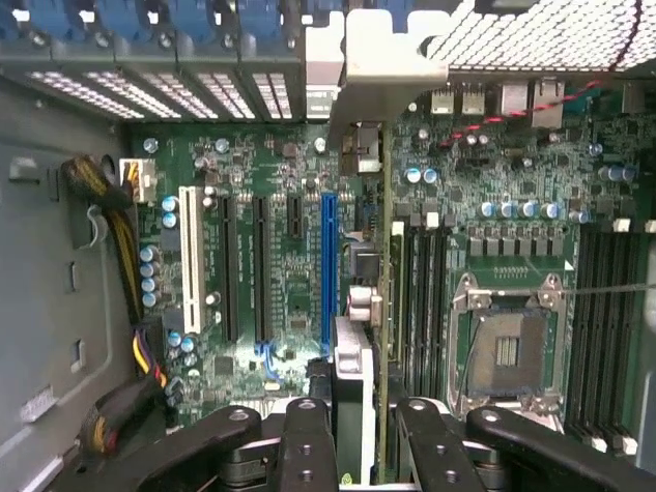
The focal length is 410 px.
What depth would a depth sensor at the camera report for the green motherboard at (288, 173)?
24.5 cm.
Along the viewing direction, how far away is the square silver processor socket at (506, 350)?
26.2 cm.
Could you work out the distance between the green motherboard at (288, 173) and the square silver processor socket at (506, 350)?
17.9 cm.
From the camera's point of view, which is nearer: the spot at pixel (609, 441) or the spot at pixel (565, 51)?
The spot at pixel (565, 51).
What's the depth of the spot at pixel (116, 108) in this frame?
20.0 cm.
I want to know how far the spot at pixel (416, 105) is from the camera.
24.0 cm.
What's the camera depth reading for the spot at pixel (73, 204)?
19.1 cm.
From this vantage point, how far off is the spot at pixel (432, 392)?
26.0 cm.
